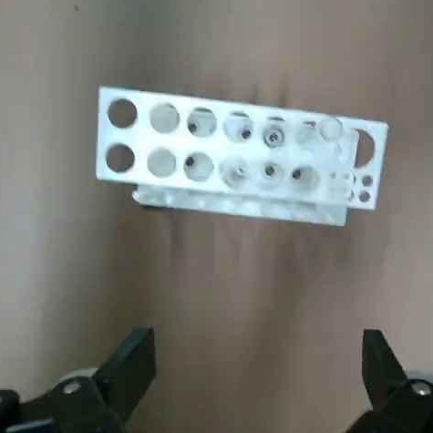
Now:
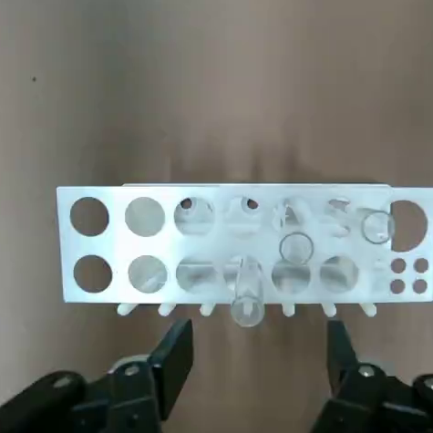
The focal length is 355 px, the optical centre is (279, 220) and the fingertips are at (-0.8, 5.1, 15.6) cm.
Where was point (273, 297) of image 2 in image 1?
[254, 190]
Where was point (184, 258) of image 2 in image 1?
[191, 153]
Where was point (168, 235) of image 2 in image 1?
[180, 134]
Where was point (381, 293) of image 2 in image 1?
[335, 199]
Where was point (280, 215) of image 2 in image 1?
[266, 129]
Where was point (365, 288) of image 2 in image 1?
[323, 193]
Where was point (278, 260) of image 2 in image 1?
[260, 163]
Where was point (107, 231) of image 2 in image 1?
[134, 125]
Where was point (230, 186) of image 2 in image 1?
[231, 102]
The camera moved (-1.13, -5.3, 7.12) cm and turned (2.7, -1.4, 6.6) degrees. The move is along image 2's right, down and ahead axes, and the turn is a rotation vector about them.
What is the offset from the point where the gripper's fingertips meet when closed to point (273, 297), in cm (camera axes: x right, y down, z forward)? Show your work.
In image 1: (254, 190)
Lens distortion: small
Without the rotation = (254, 190) rotated by (-2.7, 1.4, -6.6) degrees = (260, 209)
Parallax in y = 209 − 297 = -88 px
Pixels from centre = 209 − 220 = -11 px
Depth = (focal length × move down − pixels from centre × move ahead) ÷ parallax = (355 × (-5.3) − (-11) × 7.12) ÷ (-88) = (-1881.5 − (-78.32)) ÷ (-88) = -1803.18 ÷ (-88) = 20.5 cm
Right of the camera = (x − centre x) × depth ÷ focal length = (273 − 279) × 20.5 ÷ 355 = -0.3 cm
Down from the camera = (y − centre y) × depth ÷ focal length = (297 − 220) × 20.5 ÷ 355 = 4.4 cm
From the fingertips = (right, down, depth) − fingertips = (-0.3, 4.4, 20.5) − (-0.8, 5.1, 15.6) = (0.5, -0.7, 4.9) cm
Between the fingers? no
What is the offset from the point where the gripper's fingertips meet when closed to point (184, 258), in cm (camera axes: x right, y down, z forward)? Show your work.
In image 1: (191, 153)
Lens distortion: small
Without the rotation = (191, 153) rotated by (-2.7, 1.4, -6.6) degrees = (195, 180)
Parallax in y = 180 − 258 = -78 px
Pixels from centre = 180 − 220 = -40 px
Depth = (focal length × move down − pixels from centre × move ahead) ÷ parallax = (355 × (-5.3) − (-40) × 7.12) ÷ (-78) = (-1881.5 − (-284.8)) ÷ (-78) = -1596.7 ÷ (-78) = 20.5 cm
Right of the camera = (x − centre x) × depth ÷ focal length = (184 − 279) × 20.5 ÷ 355 = -5.5 cm
Down from the camera = (y − centre y) × depth ÷ focal length = (258 − 220) × 20.5 ÷ 355 = 2.2 cm
From the fingertips = (right, down, depth) − fingertips = (-5.5, 2.2, 20.5) − (-0.8, 5.1, 15.6) = (-4.7, -2.9, 4.9) cm
Between the fingers? no
